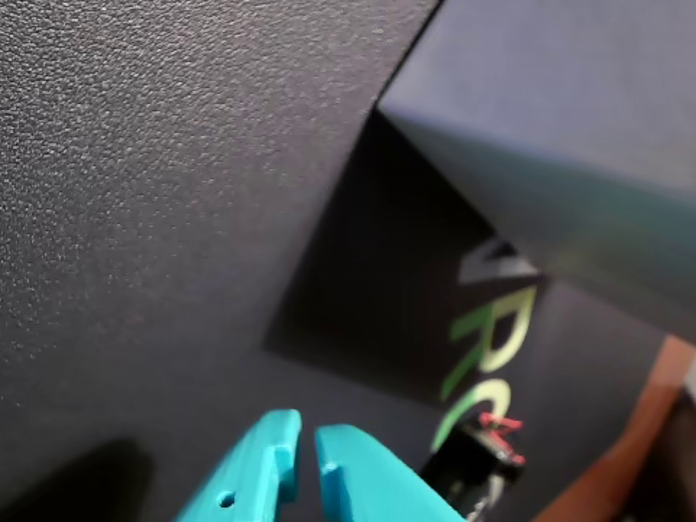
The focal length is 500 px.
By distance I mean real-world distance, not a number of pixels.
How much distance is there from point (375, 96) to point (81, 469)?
0.374ft

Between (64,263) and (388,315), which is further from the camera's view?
(388,315)

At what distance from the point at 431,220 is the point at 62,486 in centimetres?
12.3

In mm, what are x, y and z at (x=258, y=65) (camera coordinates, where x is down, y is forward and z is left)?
(-40, 106, 19)

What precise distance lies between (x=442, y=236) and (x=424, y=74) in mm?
54

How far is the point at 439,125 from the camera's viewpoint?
0.121 meters

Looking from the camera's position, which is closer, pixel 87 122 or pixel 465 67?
pixel 87 122

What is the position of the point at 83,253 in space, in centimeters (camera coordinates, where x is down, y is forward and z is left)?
(-0.2, 9.4, 5.2)

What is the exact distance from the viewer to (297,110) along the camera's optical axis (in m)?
0.115

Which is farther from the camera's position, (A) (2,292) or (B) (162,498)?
(B) (162,498)

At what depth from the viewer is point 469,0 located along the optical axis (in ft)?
0.417

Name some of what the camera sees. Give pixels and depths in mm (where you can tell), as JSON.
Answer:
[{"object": "small black battery pack", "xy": [473, 466]}, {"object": "white box", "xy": [588, 122], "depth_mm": 102}, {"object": "dark mat", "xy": [83, 153], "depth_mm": 89}]

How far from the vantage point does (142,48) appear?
0.297ft

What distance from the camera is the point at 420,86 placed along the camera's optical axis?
0.126 meters

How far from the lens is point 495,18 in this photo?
0.400 feet

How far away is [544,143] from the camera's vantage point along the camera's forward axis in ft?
0.345

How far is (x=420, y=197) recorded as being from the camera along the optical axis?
152mm

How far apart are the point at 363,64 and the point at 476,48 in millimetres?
25
